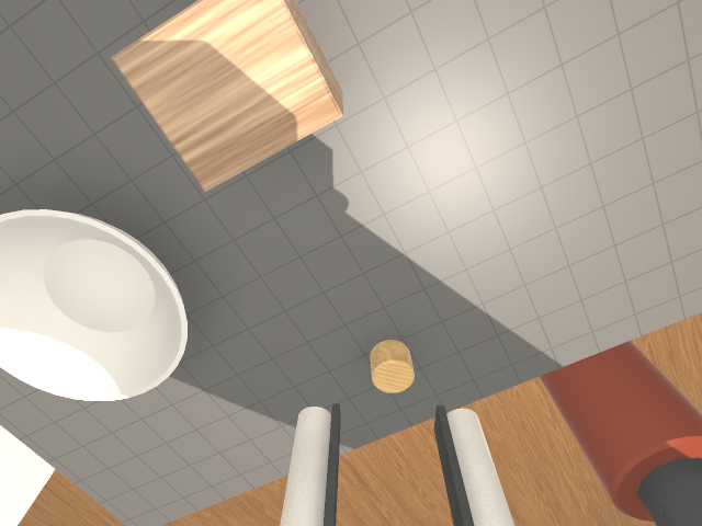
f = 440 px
### What's the distance to the cylinder @ column 392, row 366 from the camera position? Answer in a sentence.
The estimated depth of the cylinder @ column 392, row 366 from the camera is 25.9 cm.

### Could you estimate how far the bowl @ column 85, row 308 is from the camera? Answer in a sentence.
Along the camera's viewing axis, the bowl @ column 85, row 308 is 25.8 cm out.

### what depth is the block @ column 233, row 83 at
Answer in a sentence.
The distance between the lens and the block @ column 233, row 83 is 13.8 cm.

### Please estimate how far the bowl @ column 85, row 308 lies from pixel column 380, row 305. Answer in a sentence.
The segment joining the bowl @ column 85, row 308 and pixel column 380, row 305 has a length of 17.3 cm.

### What distance separates pixel column 434, row 24 from the camera? Answer in a sentence.
From the viewpoint of this photo, pixel column 434, row 24 is 19.9 cm away.

